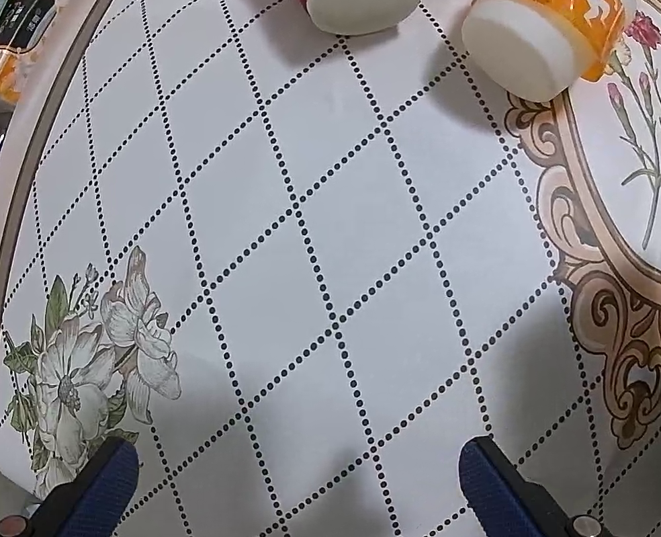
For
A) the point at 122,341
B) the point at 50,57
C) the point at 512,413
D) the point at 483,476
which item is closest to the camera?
the point at 483,476

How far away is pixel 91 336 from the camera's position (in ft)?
0.703

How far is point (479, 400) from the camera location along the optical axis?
7.22 inches

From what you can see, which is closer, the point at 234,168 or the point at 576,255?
the point at 576,255

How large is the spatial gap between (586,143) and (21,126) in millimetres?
385

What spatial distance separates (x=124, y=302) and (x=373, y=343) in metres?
0.140

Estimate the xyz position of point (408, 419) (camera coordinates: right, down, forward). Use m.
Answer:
(0.039, 0.071, 0.186)

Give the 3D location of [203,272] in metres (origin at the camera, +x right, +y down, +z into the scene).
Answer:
(-0.066, 0.001, 0.209)

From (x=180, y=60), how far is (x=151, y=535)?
0.300 meters

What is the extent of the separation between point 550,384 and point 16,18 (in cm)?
43.6

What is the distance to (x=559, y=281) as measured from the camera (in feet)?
0.611

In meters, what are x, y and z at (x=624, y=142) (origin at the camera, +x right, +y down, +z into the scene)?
(0.174, -0.080, 0.190)

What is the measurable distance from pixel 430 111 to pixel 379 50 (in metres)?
0.050

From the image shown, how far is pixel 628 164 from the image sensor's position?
18.8cm

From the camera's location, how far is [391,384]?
0.623 feet

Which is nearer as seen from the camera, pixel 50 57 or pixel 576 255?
pixel 576 255

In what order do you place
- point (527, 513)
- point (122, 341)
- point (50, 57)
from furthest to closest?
1. point (50, 57)
2. point (122, 341)
3. point (527, 513)

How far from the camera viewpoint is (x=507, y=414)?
0.180 meters

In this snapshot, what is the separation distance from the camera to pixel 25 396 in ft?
0.711

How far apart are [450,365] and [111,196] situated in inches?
8.47

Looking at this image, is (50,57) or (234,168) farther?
(50,57)

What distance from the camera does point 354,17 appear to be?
0.196 meters

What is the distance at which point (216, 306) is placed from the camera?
8.11 inches
